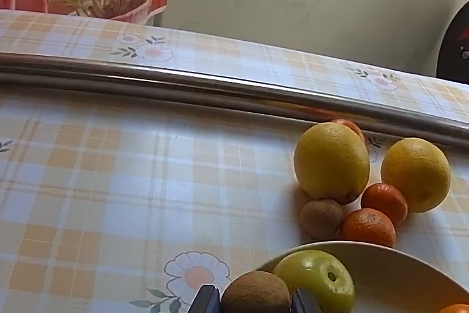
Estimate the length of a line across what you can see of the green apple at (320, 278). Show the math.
Real size ≈ 4.3 cm
Edge pixels: (287, 255), (353, 302)
Size in pixels = √((353 - 287)² + (302 - 255)²) = 81 px
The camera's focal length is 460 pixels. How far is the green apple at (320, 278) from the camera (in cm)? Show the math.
Distance = focal length · real size / size in pixels = 460 · 4.3 / 81 = 24.4 cm
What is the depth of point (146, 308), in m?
0.245
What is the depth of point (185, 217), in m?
0.301
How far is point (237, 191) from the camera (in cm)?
33.1
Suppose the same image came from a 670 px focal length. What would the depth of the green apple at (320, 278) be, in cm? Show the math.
Distance = focal length · real size / size in pixels = 670 · 4.3 / 81 = 35.6 cm
